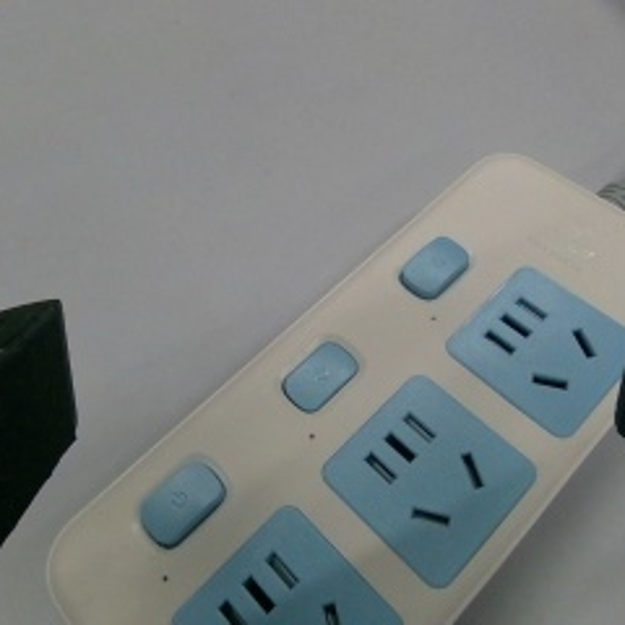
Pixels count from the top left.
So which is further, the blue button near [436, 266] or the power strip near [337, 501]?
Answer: the blue button
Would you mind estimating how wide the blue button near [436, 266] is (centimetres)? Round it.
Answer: 1 centimetre
